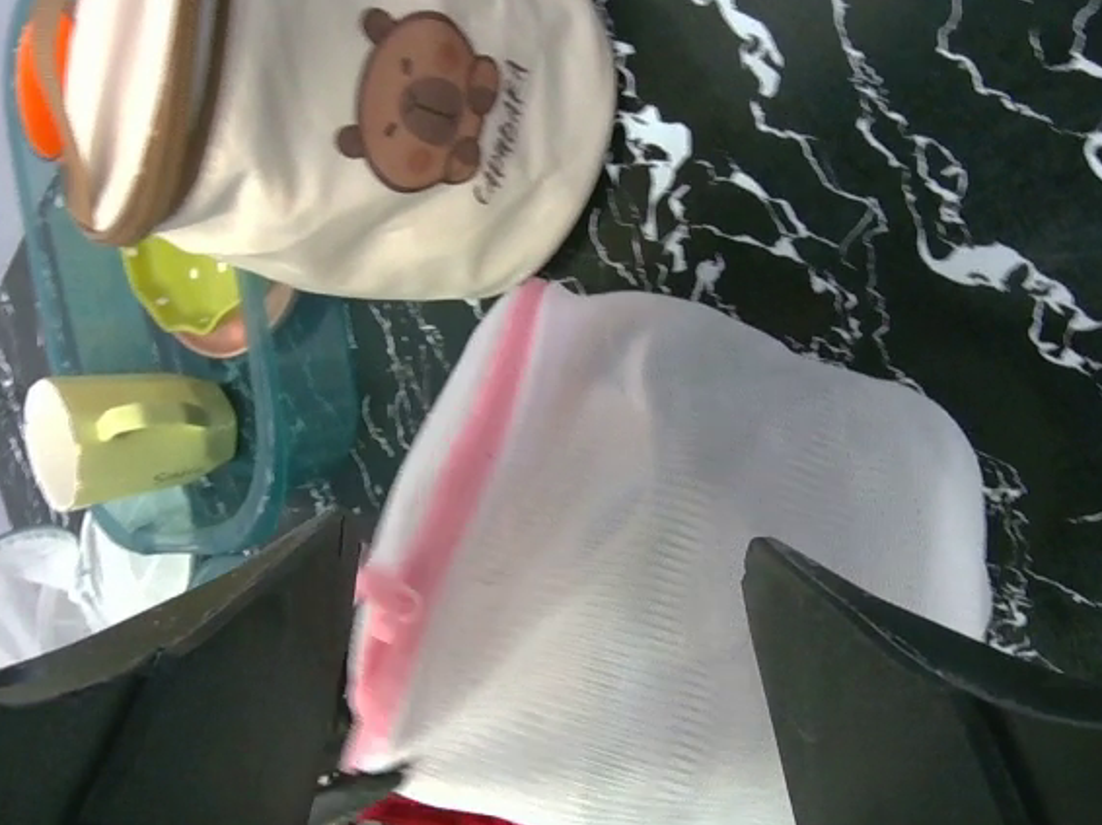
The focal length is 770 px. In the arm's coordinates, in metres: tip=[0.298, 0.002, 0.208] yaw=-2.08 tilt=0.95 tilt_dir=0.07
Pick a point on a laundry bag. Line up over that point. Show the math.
Laundry bag: at (341, 135)
Going straight down, the gripper lands at: (614, 525)
Offset right in the picture: about -0.140 m
Offset up in the picture: about 0.117 m
Picture right, in the arm's axes = (cos(yaw), sin(yaw)) = (cos(-2.08), sin(-2.08)) = (-0.487, -0.873)
Picture up, in the arm's axes = (-sin(yaw), cos(yaw)) = (0.873, -0.487)
Move = offset right * picture right + offset up * picture up = -0.140 * (-0.487, -0.873) + 0.117 * (0.873, -0.487) = (0.170, 0.065) m
Target = tip + move = (0.298, 0.002) + (0.170, 0.065) = (0.468, 0.067) m
Length of the move = sqrt(0.170^2 + 0.065^2) = 0.182 m
Lined up already (within 0.02 m)? 0.182 >= 0.02, so no
